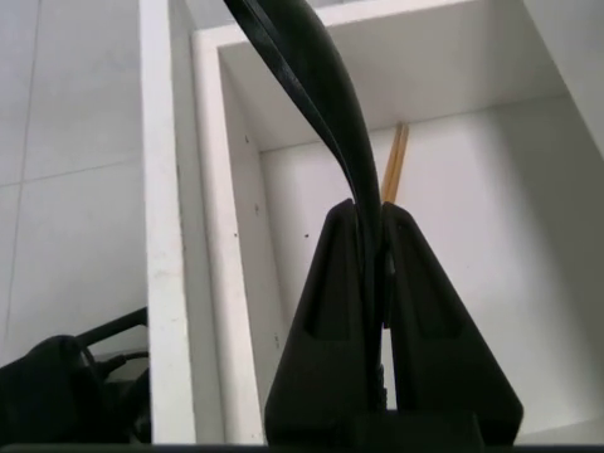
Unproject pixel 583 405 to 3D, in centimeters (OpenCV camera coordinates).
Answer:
(20.1, 12.9, 27.6)

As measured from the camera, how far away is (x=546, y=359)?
0.290 metres

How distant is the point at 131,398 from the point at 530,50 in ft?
1.718

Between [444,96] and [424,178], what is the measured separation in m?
0.074

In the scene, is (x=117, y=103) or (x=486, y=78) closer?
(x=486, y=78)

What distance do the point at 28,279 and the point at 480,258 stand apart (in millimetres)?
769

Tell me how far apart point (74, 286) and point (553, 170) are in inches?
29.42

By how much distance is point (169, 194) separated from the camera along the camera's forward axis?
0.641ft

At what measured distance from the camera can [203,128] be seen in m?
0.252

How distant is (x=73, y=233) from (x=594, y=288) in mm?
808

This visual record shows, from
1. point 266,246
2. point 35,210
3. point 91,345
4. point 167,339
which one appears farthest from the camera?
point 35,210

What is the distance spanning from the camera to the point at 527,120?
358 millimetres

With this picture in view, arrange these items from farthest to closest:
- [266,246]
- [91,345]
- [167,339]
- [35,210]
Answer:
[35,210] > [91,345] > [266,246] > [167,339]

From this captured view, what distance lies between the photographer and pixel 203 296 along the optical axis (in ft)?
0.657

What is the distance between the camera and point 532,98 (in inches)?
14.31

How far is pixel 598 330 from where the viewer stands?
290 mm

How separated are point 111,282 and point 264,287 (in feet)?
1.821

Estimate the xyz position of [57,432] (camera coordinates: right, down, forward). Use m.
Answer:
(-0.231, 0.196, 0.411)

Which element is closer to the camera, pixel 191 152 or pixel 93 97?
pixel 191 152

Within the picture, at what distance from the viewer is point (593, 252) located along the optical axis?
310mm

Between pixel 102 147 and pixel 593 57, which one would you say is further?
pixel 102 147

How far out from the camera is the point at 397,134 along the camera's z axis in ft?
1.231

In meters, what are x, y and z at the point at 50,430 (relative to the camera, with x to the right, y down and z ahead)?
(-0.237, 0.195, 0.411)
